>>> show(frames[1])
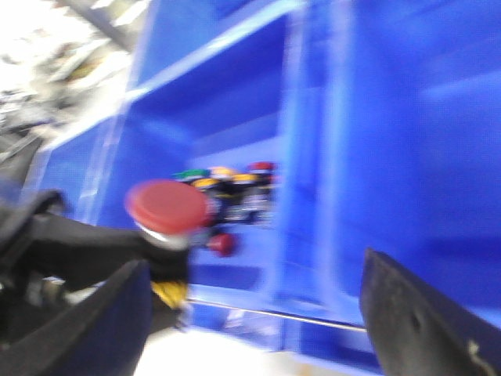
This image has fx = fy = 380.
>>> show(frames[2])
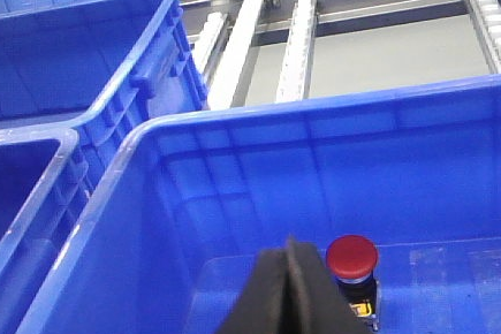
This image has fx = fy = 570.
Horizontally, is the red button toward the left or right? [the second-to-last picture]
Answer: left
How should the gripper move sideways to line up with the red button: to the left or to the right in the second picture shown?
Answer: right
